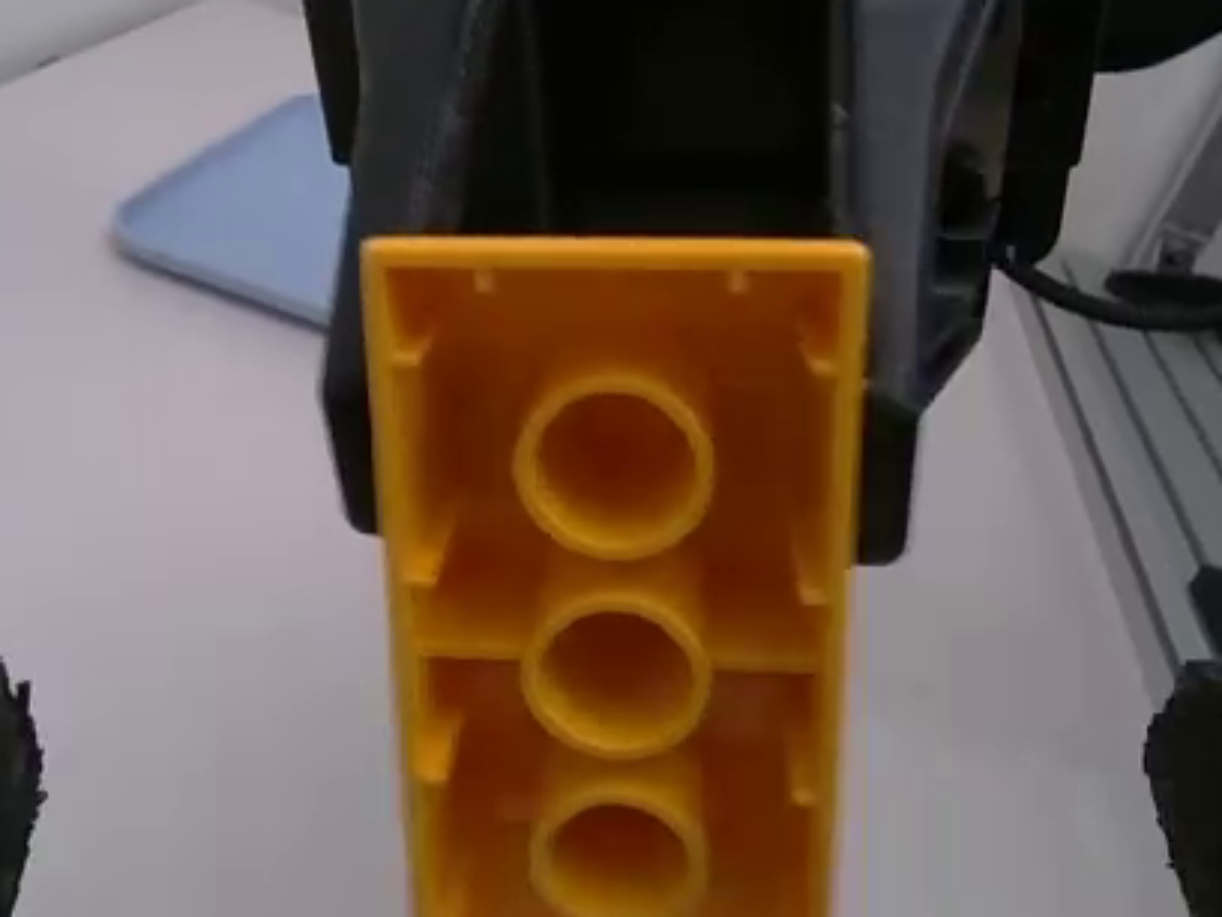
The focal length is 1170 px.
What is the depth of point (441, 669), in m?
0.078
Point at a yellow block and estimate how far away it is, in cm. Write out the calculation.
Pixel: (615, 421)
Edge pixels: (393, 624), (846, 624)
Apparent size = 846 - 393 = 453 px
True size: about 2.9 cm
Distance from the camera = focal length * true size / apparent size = 1170 * 2.9 / 453 = 7.5 cm
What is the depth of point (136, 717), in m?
0.350
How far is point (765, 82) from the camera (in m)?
0.147
